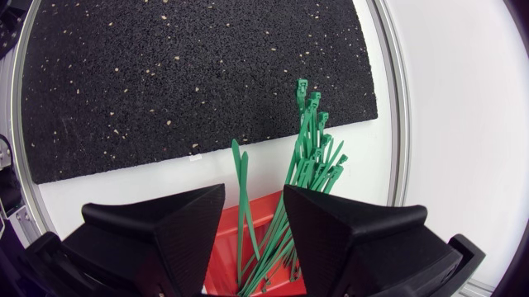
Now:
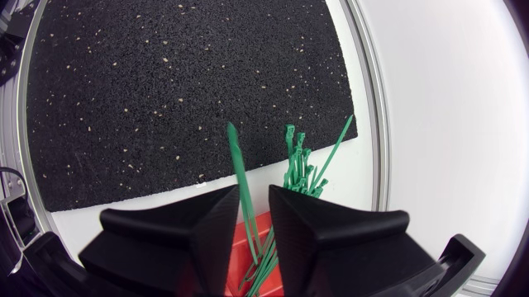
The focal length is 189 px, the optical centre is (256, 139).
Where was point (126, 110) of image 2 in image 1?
[116, 69]
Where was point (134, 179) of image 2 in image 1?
[119, 146]
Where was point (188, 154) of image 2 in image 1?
[182, 119]
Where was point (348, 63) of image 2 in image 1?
[367, 38]
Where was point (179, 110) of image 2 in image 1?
[175, 68]
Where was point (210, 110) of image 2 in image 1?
[210, 70]
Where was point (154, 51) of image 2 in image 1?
[153, 9]
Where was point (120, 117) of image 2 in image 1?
[109, 77]
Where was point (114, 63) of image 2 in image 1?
[110, 24]
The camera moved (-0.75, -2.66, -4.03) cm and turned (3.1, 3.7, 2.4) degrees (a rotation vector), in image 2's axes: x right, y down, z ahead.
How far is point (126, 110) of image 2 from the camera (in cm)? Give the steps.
Match in image 1: (116, 69)
Lens distortion: too large to triangulate
Depth: about 19.0 cm
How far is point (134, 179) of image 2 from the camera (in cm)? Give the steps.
Match in image 1: (119, 146)
Lens distortion: too large to triangulate
Depth: about 19.7 cm
